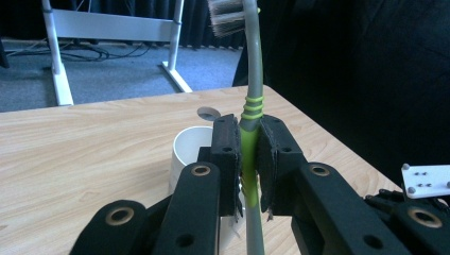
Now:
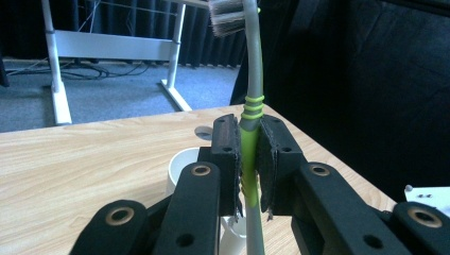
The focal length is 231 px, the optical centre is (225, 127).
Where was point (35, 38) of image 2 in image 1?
[32, 18]
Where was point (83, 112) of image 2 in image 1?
[84, 93]
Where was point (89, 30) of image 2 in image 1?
[87, 9]
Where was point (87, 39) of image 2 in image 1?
[86, 19]
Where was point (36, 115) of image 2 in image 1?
[38, 97]
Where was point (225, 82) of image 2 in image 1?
[227, 64]
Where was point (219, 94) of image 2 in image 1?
[220, 76]
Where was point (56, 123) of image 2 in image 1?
[59, 105]
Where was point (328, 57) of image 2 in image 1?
[332, 39]
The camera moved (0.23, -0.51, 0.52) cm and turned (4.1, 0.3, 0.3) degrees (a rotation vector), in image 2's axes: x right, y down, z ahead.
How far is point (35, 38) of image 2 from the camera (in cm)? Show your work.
Same point in image 1: (32, 18)
Lens distortion: small
With the camera's turn undone = (32, 18) rotated by (-4.1, -0.3, -0.3) degrees = (35, 38)
Shift in x = 35 − 35 = 0 px, too small to triangulate
Depth ≈ 161.8 cm
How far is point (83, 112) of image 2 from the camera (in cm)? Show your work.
Same point in image 1: (84, 93)
Lens distortion: small
With the camera's turn undone = (84, 93) rotated by (-4.1, -0.3, -0.3) degrees = (83, 110)
Shift in y = 110 − 112 = -2 px, too small to triangulate
Depth ≈ 140.0 cm
